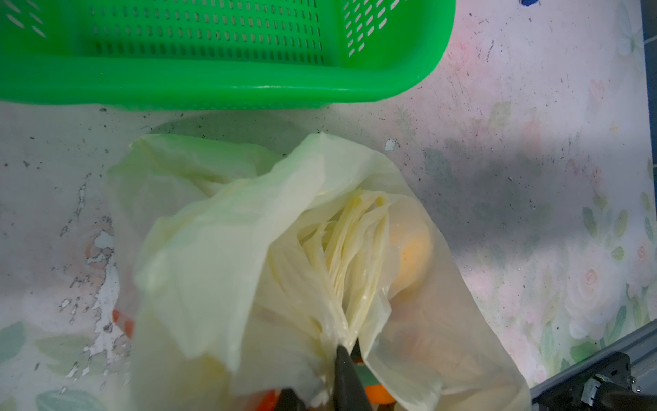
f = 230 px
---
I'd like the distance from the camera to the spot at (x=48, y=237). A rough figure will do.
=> Around 16 cm
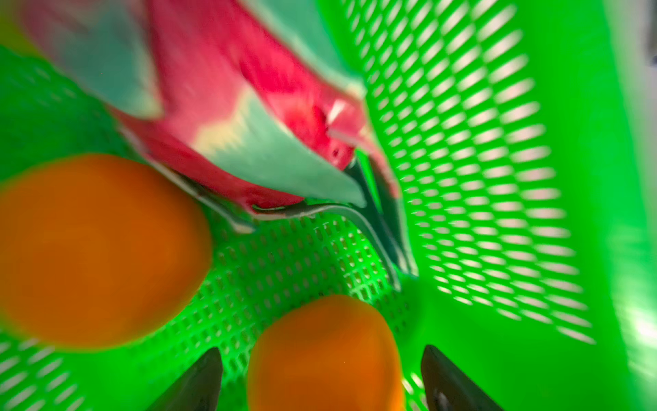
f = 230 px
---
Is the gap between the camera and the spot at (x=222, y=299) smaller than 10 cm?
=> Nope
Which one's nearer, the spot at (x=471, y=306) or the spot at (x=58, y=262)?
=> The spot at (x=58, y=262)
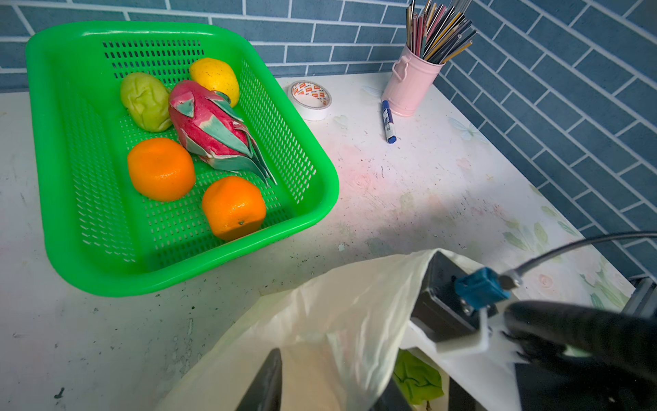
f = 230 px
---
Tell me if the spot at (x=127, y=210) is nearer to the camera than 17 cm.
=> Nope
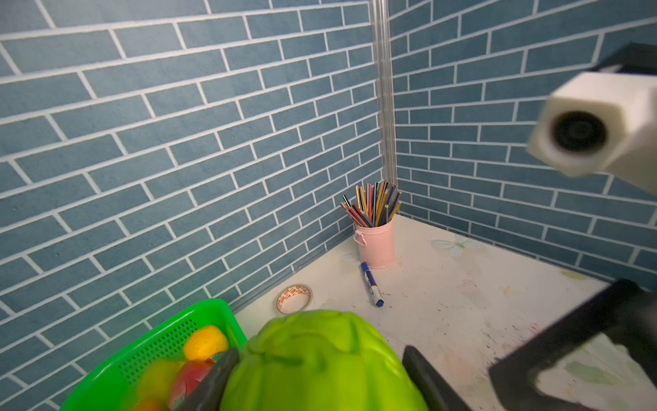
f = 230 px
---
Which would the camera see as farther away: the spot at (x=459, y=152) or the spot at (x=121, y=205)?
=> The spot at (x=459, y=152)
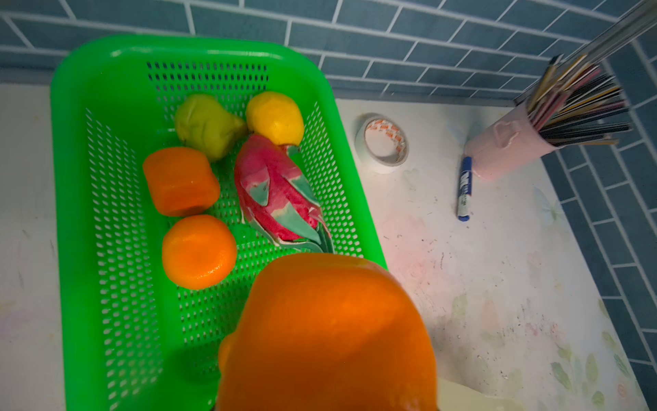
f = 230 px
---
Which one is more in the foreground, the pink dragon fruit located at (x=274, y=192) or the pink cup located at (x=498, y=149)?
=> The pink dragon fruit
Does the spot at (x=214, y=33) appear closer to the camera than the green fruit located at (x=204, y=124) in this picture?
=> Nope
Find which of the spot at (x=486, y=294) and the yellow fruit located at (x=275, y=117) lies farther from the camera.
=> The spot at (x=486, y=294)
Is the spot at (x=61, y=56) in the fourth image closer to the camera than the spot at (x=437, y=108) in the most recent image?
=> Yep
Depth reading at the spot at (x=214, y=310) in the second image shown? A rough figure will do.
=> Around 14 cm
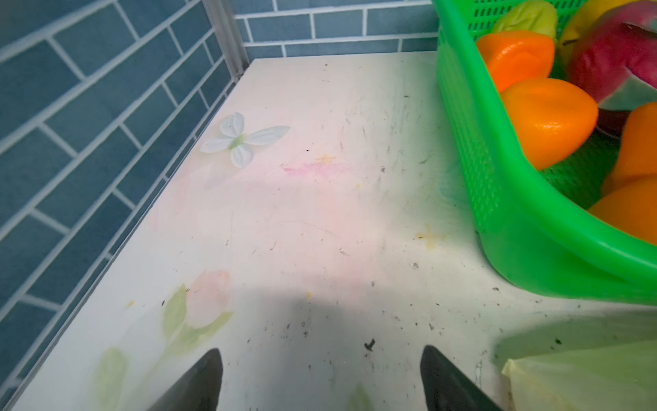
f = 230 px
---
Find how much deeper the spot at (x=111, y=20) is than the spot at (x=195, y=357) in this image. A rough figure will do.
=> Around 11 cm
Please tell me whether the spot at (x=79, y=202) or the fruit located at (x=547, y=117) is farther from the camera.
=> The spot at (x=79, y=202)
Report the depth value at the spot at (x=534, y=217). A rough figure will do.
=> Around 10 cm
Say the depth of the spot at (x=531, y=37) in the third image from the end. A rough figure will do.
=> Around 41 cm
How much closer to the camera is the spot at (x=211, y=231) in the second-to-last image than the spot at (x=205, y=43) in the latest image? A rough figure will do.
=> 18 cm
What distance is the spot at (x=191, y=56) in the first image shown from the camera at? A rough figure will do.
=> Around 18 cm
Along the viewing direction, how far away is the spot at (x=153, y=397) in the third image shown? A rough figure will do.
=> Around 22 cm
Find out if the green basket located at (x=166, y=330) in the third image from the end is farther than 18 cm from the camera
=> Yep
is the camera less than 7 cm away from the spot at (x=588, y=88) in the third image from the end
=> Nope
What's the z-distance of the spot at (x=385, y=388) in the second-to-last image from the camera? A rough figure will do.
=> Around 7 cm
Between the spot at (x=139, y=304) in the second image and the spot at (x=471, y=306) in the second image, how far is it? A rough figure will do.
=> Around 16 cm
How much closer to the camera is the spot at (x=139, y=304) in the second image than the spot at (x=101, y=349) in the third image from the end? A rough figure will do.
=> 37 cm
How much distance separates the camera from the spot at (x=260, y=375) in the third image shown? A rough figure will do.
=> Around 8 cm
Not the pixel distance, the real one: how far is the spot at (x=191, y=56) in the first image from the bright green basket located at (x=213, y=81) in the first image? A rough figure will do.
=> Around 12 cm
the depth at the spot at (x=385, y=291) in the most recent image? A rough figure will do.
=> Around 18 cm
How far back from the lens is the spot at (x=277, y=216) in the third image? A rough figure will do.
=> Around 34 cm
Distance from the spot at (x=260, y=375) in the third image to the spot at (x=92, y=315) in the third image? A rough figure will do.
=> Around 27 cm
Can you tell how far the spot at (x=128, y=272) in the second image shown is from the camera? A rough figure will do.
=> Around 9 cm
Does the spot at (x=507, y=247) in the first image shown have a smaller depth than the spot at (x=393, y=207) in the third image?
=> Yep
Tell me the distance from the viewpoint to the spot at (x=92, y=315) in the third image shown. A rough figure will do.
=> Around 24 cm
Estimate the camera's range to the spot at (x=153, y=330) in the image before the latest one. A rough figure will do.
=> Around 23 cm
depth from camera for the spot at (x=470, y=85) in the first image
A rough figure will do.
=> Around 27 cm
